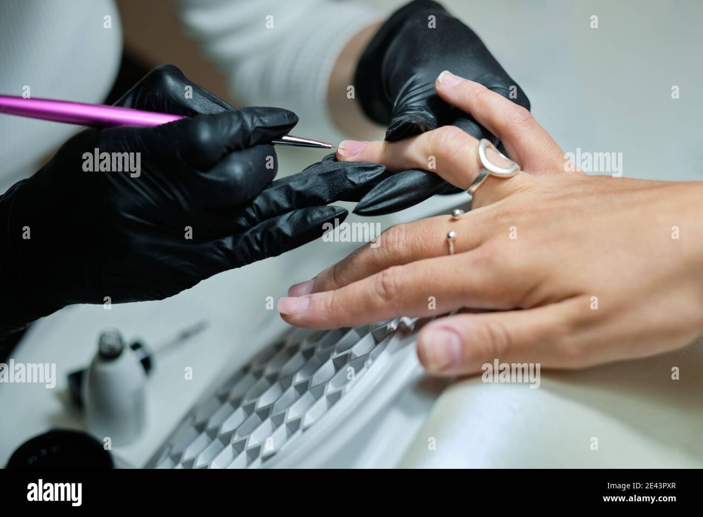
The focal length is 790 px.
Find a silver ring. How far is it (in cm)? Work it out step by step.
Position in the image: (491, 167)
Edge pixels: (466, 193), (504, 154)
Span in pixels = √((504 − 466)² + (193 − 154)²) = 54 px
True span ≈ 1.9 cm
Distance from the camera = focal length × true span ÷ span in pixels = 790 × 1.9 ÷ 54 = 27.8 cm
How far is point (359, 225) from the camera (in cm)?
39.7
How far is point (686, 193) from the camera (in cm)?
24.2
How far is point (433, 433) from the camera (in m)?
0.226
